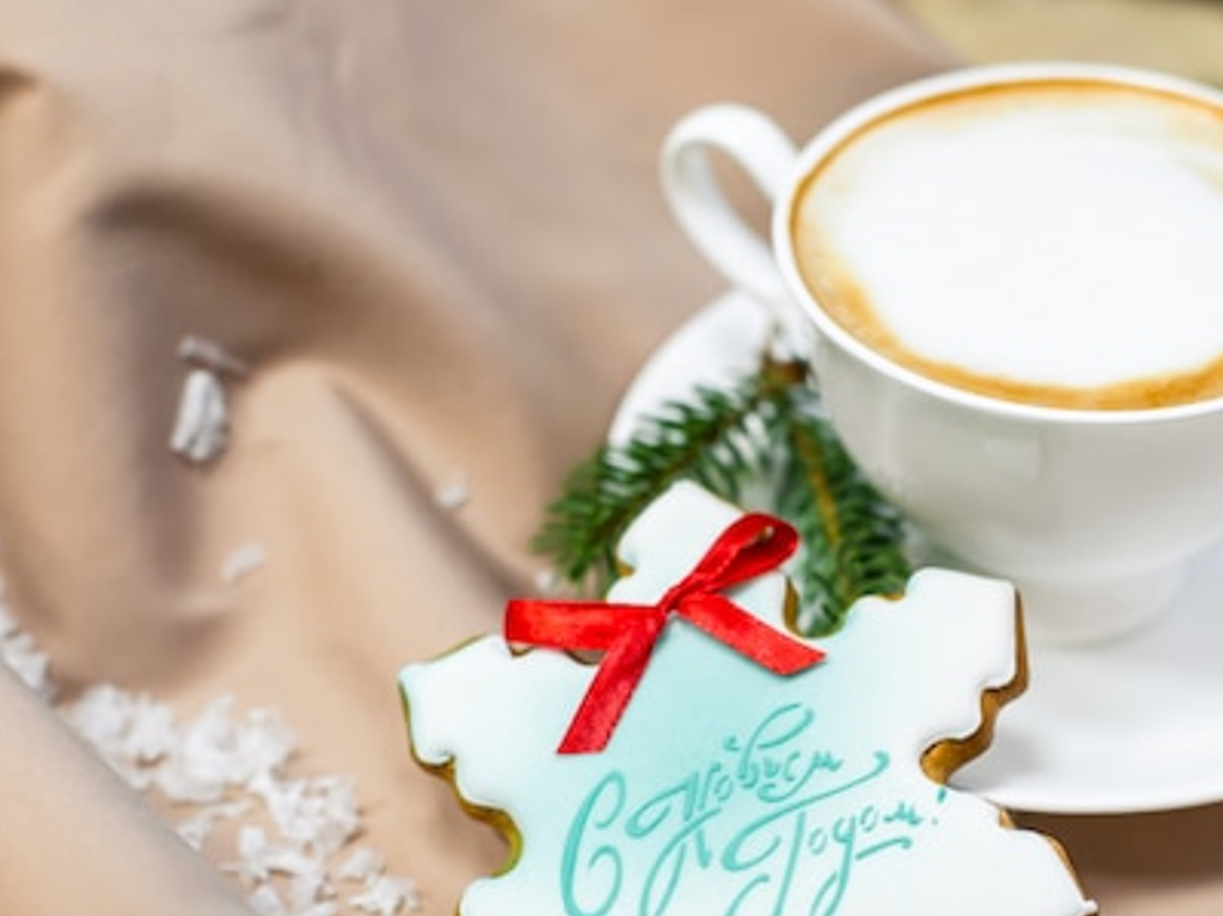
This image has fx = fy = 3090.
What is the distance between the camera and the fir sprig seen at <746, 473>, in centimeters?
In this image, the depth of the fir sprig seen at <746, 473> is roughly 52.4 centimeters.
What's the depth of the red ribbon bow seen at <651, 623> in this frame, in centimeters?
The camera is separated from the red ribbon bow seen at <651, 623> by 46.4 centimeters.
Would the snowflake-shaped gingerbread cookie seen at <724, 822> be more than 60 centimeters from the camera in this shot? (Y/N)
N.
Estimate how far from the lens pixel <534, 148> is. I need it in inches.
Relative to the camera, pixel <534, 148> sits at a depth of 23.0 inches.
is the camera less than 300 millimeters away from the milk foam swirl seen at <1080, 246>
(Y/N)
N.
